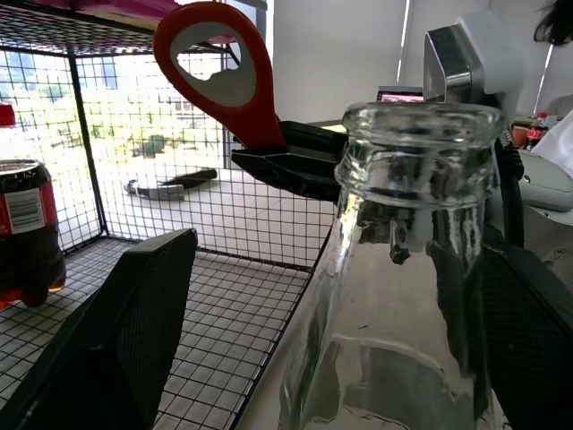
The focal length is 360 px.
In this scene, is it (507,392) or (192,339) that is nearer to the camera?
(507,392)

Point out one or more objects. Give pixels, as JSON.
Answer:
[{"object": "white wall", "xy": [332, 63]}]

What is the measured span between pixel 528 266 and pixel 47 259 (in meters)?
0.321

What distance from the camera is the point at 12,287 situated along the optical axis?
27.4 centimetres

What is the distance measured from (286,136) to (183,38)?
67 millimetres

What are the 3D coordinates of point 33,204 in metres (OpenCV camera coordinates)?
(-0.192, -0.008, 0.261)

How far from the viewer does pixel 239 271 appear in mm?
352

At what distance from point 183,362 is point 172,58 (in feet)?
0.623

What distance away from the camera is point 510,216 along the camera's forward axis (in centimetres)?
14.1

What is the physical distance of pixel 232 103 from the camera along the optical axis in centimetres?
15.3

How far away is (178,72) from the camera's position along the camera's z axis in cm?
14.1

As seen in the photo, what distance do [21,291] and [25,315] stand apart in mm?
19

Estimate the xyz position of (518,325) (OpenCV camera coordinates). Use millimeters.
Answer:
(44, 21, 67)

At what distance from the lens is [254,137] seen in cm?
17.0

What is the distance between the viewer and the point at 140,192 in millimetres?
581

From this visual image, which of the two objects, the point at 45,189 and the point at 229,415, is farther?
the point at 45,189

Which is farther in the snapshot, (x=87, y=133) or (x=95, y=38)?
(x=87, y=133)

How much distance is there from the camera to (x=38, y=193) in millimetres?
263
